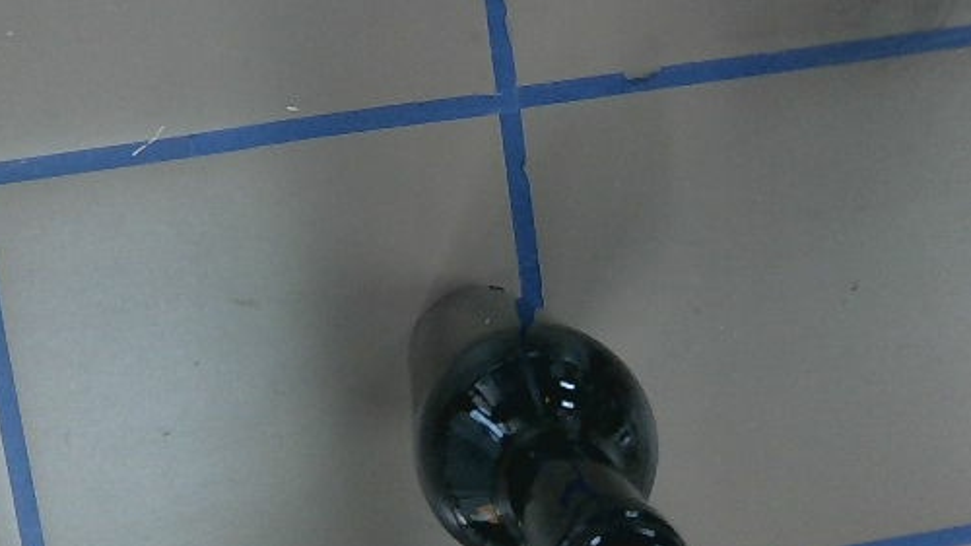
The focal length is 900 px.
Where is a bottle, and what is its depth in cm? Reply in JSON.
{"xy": [535, 420], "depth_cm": 24.0}
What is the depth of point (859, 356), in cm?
42.6
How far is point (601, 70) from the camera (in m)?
0.406
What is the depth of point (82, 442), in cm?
40.5
